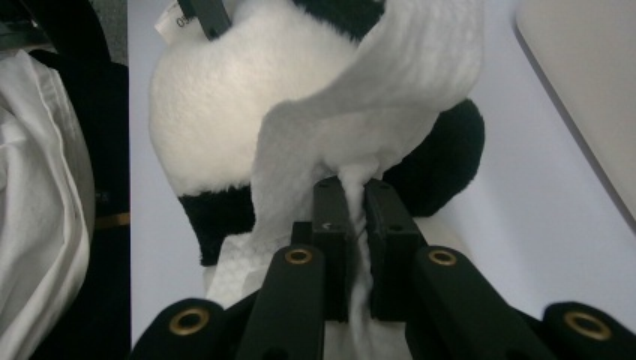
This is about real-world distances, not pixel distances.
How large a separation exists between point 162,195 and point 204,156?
0.12m

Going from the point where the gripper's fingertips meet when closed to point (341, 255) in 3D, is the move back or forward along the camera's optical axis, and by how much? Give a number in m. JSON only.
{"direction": "back", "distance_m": 0.035}

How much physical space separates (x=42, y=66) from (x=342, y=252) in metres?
0.39

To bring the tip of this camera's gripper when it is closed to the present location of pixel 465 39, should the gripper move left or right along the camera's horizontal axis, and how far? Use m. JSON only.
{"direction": "right", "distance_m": 0.029}

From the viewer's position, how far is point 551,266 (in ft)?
0.71

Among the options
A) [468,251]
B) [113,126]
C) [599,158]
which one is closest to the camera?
[468,251]

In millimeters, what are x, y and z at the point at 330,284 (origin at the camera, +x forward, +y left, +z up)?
(79, -3, -25)

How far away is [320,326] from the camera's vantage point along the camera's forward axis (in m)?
0.05

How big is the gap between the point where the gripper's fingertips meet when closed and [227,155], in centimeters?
5.2

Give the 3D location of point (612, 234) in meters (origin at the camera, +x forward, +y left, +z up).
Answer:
(0.224, -0.204, -0.038)

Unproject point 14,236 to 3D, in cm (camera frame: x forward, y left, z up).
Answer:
(24.8, 23.2, -4.3)

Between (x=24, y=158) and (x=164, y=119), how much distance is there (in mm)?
215

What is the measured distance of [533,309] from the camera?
0.20 meters

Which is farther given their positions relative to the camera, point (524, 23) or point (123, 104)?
point (123, 104)

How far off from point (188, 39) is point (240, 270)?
8.4 centimetres

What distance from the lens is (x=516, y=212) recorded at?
0.23 meters

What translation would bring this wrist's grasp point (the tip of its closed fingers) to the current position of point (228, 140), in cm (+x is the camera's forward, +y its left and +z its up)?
(1.7, 4.4, 2.2)

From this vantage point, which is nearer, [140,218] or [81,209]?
[140,218]

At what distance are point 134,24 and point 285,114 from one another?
0.901 ft

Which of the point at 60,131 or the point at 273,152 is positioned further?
the point at 60,131

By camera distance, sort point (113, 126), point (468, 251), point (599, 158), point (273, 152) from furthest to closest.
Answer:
point (113, 126) → point (599, 158) → point (468, 251) → point (273, 152)

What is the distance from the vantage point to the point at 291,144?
98 millimetres

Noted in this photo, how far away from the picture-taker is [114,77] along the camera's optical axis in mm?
369

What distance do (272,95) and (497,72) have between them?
0.807 feet

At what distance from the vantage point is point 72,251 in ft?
0.90

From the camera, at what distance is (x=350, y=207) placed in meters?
0.10

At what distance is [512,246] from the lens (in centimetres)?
22.0
